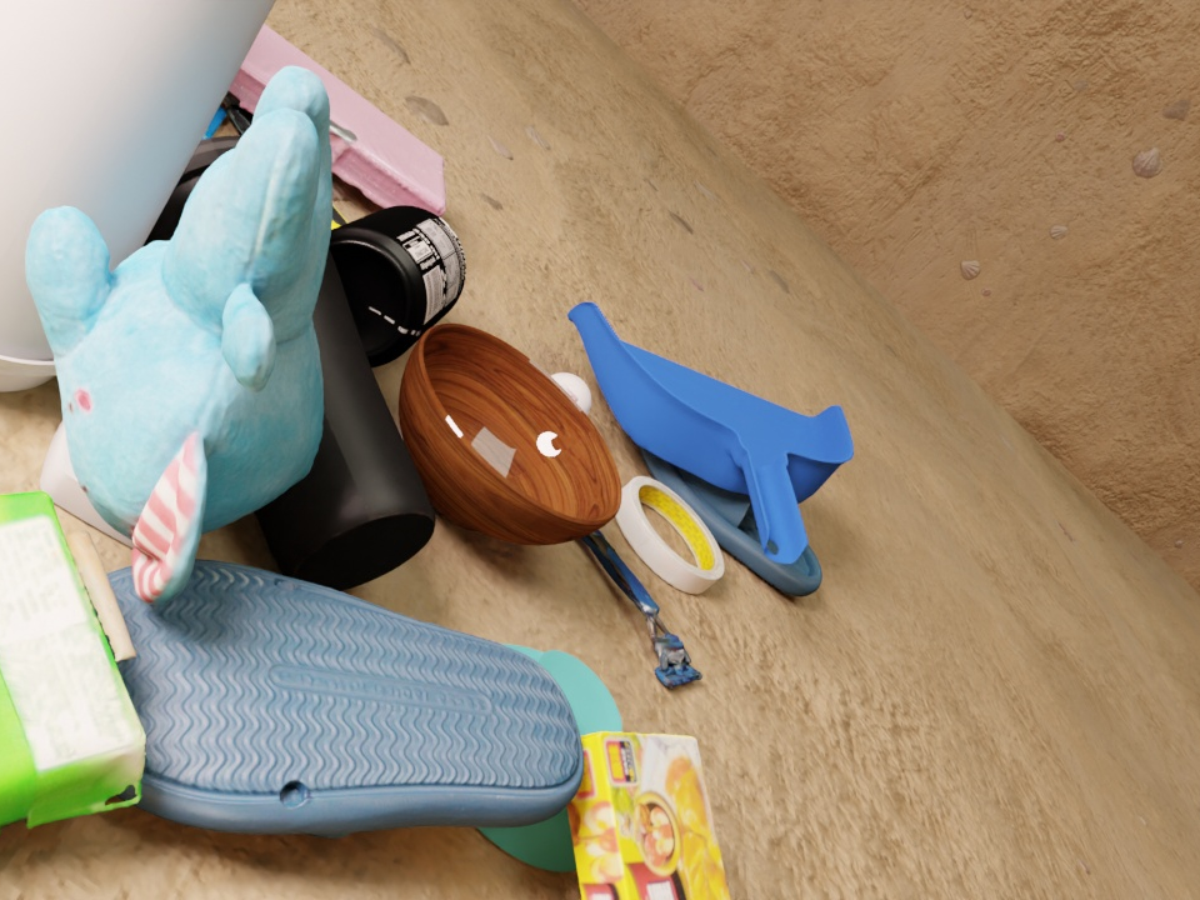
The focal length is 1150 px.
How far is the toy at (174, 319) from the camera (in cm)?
40.6
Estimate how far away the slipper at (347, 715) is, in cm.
43.2
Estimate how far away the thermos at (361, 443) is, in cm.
55.0
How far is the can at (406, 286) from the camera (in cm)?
69.7
